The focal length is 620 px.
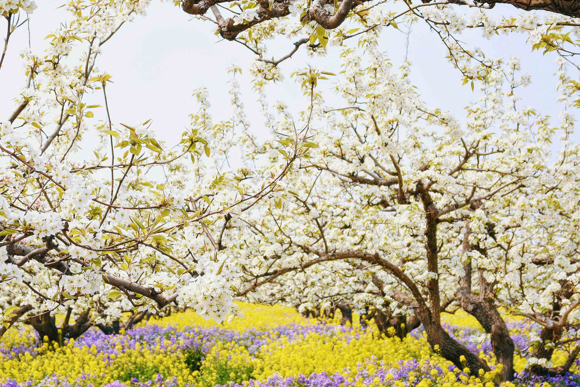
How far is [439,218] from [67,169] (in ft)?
17.7

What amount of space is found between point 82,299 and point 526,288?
699 cm

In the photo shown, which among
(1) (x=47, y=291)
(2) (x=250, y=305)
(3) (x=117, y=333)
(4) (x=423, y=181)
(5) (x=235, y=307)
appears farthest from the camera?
(2) (x=250, y=305)

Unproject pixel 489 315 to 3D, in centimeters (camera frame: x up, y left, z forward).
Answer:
(-160, -259, 860)

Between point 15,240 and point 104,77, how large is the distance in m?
1.22

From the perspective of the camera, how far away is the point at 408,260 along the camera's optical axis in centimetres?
1080

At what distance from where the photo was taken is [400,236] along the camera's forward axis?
10481 mm

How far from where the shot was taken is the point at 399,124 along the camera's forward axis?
7530mm

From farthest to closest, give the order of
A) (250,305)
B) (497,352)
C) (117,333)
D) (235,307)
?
(250,305), (117,333), (497,352), (235,307)

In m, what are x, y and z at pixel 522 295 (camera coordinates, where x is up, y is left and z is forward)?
(-1.48, -3.33, 9.54)

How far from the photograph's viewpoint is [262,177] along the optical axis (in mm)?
7156

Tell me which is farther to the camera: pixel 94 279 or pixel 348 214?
pixel 348 214

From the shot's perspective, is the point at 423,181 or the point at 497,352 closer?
the point at 423,181

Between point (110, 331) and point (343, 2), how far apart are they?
44.0 feet

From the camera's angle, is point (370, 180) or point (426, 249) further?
point (426, 249)

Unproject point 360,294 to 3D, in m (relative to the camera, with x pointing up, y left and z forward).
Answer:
(-1.96, -1.32, 12.32)

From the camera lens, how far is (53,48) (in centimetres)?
428

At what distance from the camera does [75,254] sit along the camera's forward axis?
3056mm

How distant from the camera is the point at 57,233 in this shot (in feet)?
9.33

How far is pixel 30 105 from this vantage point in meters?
4.35

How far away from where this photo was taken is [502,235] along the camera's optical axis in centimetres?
828

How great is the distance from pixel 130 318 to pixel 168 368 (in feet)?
8.55

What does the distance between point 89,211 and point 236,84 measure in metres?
4.63
